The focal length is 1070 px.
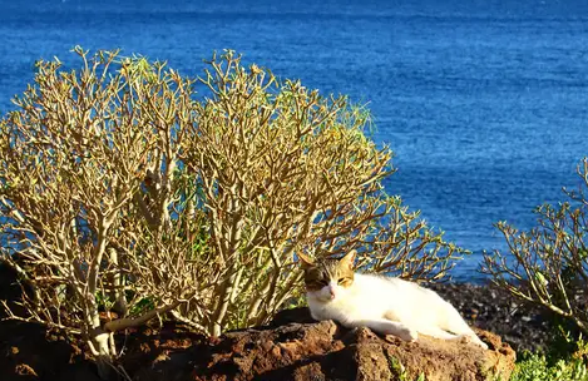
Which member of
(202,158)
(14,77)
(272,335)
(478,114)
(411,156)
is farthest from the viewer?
(14,77)

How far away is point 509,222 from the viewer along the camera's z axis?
78.2 feet

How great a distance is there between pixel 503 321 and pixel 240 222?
7.54 meters

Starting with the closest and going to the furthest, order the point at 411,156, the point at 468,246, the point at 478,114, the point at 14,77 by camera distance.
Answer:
the point at 468,246
the point at 411,156
the point at 478,114
the point at 14,77

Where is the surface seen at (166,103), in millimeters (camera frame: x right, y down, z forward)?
(-1058, -721, 8897)

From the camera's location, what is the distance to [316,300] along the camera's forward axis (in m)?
6.84

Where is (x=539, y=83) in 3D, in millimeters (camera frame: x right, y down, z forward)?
(11955, -5216, 51784)

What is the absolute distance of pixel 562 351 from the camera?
1018 cm

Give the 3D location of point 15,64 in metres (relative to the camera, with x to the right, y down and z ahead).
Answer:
(-15.92, -7.21, 61.76)

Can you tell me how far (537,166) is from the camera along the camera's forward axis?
29557mm

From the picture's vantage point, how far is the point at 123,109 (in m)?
8.34

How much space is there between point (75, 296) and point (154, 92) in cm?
173

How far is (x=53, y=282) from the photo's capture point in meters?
8.49

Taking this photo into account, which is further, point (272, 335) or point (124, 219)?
point (124, 219)

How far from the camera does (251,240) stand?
8165 mm

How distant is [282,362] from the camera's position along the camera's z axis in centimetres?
631

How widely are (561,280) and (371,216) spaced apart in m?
3.04

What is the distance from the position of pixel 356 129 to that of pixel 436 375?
3.22 m

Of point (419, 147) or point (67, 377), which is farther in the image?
point (419, 147)

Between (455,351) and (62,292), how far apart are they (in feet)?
12.3

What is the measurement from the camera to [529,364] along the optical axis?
7.00 metres

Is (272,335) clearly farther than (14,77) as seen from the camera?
No

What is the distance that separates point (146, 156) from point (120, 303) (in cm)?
131
